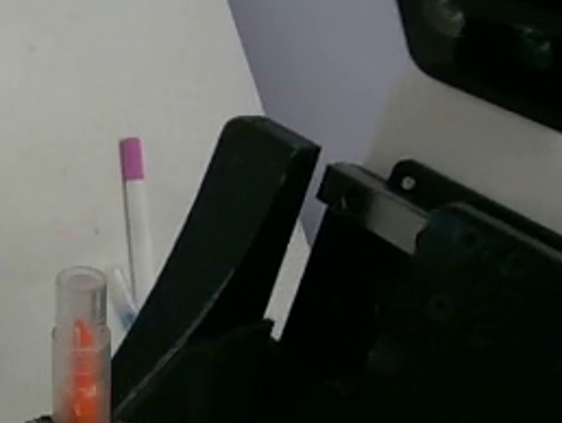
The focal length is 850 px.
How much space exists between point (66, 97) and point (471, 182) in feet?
1.27

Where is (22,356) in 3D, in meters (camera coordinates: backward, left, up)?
(-0.428, 0.135, -0.076)

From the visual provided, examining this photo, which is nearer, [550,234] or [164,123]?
[550,234]

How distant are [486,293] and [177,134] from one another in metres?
0.49

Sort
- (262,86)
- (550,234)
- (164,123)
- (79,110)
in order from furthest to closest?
(262,86)
(164,123)
(79,110)
(550,234)

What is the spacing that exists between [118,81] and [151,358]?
1.409 feet

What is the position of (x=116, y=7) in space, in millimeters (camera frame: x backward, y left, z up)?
(-603, 117, 144)

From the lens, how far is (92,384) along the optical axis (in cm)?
13.2

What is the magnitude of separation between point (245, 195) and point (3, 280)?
286mm

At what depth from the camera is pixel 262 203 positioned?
180mm

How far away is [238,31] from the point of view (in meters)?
0.83

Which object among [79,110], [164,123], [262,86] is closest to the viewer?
[79,110]

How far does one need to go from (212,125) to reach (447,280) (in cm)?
53.6

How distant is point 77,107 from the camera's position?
20.79 inches

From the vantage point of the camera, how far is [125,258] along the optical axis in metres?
0.53

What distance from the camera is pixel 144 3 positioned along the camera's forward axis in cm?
64.1

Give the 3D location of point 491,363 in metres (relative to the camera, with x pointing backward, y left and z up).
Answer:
(-0.160, -0.037, -0.028)

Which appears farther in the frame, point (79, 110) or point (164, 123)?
point (164, 123)

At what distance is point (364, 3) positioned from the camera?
786 mm

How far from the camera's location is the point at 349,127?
81.8 cm

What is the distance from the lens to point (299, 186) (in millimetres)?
184

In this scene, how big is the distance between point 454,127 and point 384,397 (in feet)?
0.19
